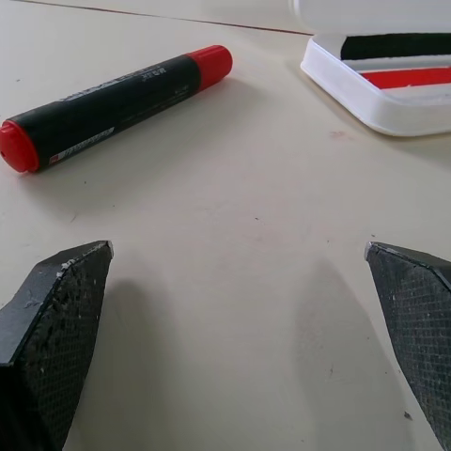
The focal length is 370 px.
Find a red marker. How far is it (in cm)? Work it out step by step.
Location: (49, 133)
Endpoints: (106, 83), (124, 127)
Size in pixels = √((124 − 106)² + (127 − 83)²) = 48 px
Real size ≈ 1.8 cm
Depth = focal length × real size ÷ size in pixels = 370 × 1.8 ÷ 48 = 13.9 cm
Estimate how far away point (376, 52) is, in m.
0.229
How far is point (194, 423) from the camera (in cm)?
8.2
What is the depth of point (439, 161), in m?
0.167
